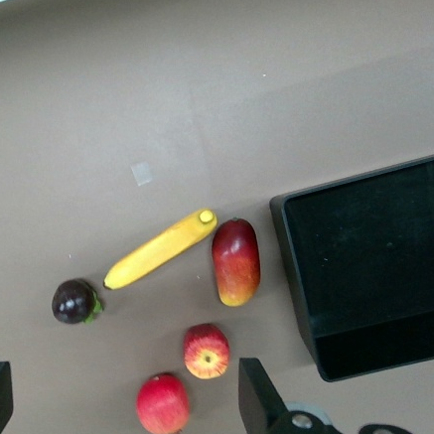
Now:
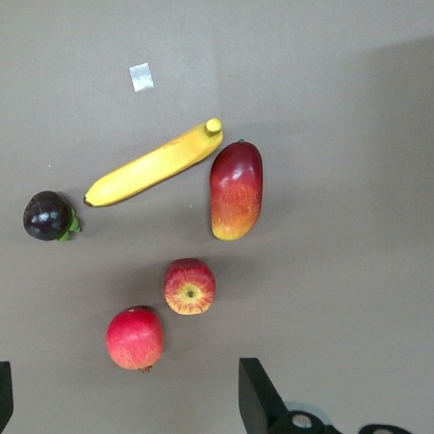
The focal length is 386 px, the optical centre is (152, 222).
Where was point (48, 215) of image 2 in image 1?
[73, 302]
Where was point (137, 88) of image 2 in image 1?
[139, 183]
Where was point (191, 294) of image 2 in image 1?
[208, 359]
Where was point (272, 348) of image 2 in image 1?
[291, 398]
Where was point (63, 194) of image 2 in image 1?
[84, 280]
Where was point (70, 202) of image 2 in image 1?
[91, 286]
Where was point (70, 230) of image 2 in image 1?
[93, 312]
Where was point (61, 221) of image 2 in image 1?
[85, 306]
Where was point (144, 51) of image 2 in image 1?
[142, 151]
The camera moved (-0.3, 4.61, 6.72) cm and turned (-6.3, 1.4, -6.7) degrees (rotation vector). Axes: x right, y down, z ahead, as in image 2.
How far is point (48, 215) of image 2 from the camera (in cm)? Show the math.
Match in image 1: (73, 302)
Lens distortion: small
Without the rotation = (73, 302) rotated by (6.3, -1.4, 6.7) degrees = (58, 249)
Disparity in y = 249 - 215 = 34 px
Pixels from centre = 249 - 222 = 27 px
Depth = (focal length * move down - pixels from centre * move ahead) / disparity = (386 * 4.61 - 27 * 6.72) / 34 = (1779.46 - 181.44) / 34 = 1598.02 / 34 = 47.0 cm
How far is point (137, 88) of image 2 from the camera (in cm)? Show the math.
Match in image 1: (139, 183)
Lens distortion: small
Without the rotation = (139, 183) rotated by (6.3, -1.4, 6.7) degrees = (136, 138)
Disparity in y = 138 - 88 = 50 px
Pixels from centre = 138 - 222 = -84 px
Depth = (focal length * move down - pixels from centre * move ahead) / disparity = (386 * 4.61 - (-84) * 6.72) / 50 = (1779.46 - (-564.48)) / 50 = 2343.94 / 50 = 46.9 cm
